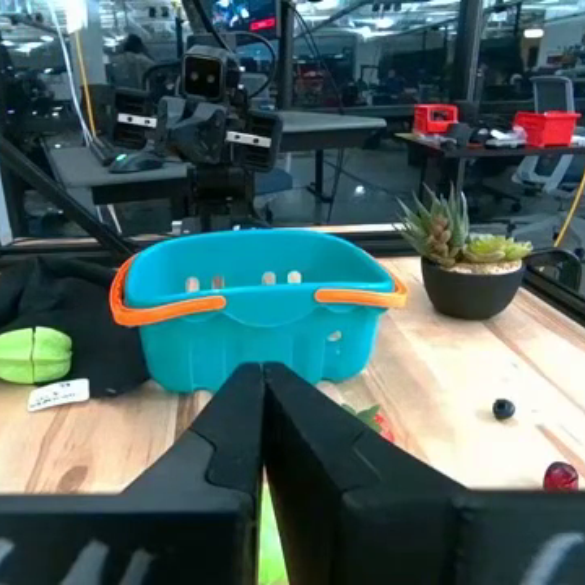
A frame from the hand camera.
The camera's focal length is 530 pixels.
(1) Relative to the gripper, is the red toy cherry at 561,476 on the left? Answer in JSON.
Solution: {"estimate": false}
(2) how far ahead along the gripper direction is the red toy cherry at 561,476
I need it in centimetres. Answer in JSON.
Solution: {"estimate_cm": 16.1}
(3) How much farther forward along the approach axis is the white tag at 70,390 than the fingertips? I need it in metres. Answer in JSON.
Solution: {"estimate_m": 0.294}
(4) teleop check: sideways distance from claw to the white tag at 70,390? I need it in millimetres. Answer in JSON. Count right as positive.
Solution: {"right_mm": -135}
